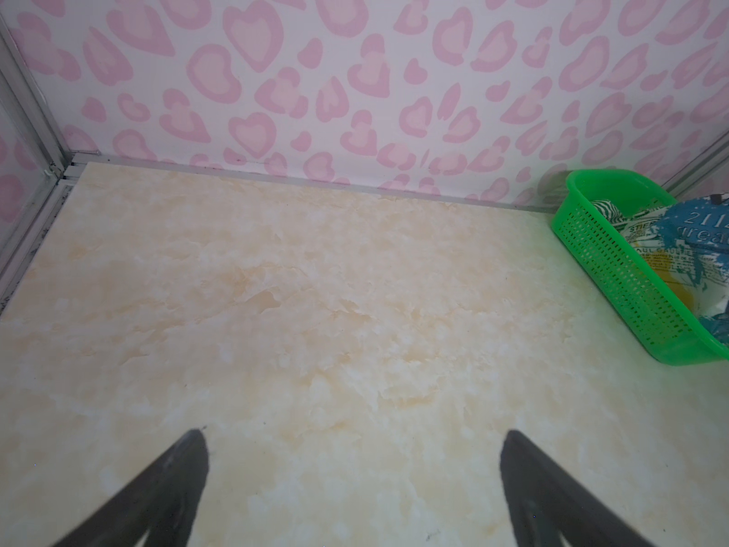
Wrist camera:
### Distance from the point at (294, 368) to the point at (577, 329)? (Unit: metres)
0.456 m

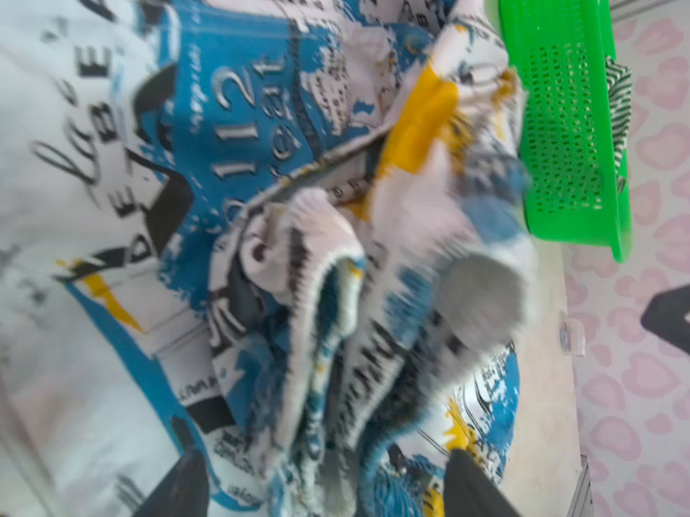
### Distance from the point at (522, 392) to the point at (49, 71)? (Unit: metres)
0.488 m

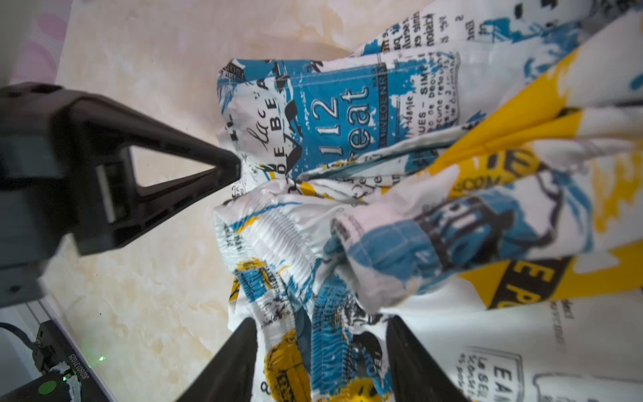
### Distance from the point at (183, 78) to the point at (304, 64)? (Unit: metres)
0.162 m

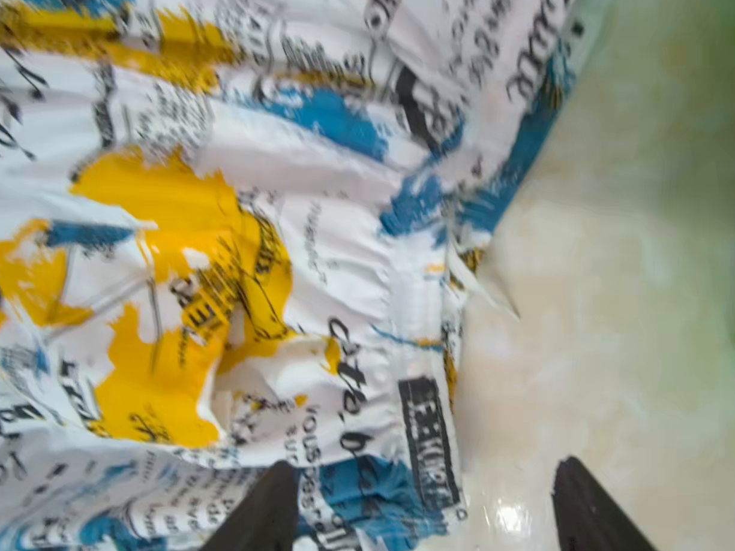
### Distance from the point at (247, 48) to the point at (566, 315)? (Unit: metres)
0.198 m

